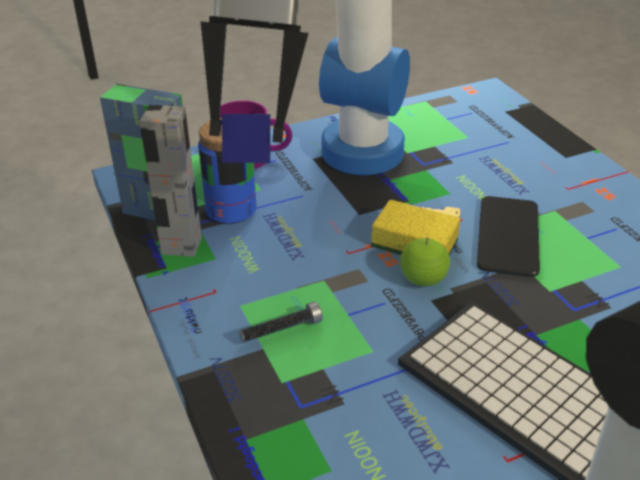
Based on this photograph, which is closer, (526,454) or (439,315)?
(526,454)

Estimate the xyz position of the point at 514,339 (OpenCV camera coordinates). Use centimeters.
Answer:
(21.4, 11.0, 85.6)

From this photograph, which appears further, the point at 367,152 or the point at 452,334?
the point at 367,152

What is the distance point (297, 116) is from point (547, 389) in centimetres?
231.7

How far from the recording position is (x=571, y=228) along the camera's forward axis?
104.3cm

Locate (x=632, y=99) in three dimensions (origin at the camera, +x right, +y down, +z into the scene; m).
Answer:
(1.246, -0.560, 3.099)

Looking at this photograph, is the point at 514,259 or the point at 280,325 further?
the point at 514,259

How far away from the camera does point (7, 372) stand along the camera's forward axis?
6.465 ft

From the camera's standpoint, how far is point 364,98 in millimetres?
1081

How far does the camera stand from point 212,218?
1.05 metres

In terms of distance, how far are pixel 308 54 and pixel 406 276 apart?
265.8 centimetres

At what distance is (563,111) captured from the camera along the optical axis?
302.5 cm

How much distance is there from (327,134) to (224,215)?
230mm

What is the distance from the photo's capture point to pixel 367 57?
105.0 cm

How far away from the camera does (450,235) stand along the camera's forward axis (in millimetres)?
974

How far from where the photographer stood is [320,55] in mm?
3437

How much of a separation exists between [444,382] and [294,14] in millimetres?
403
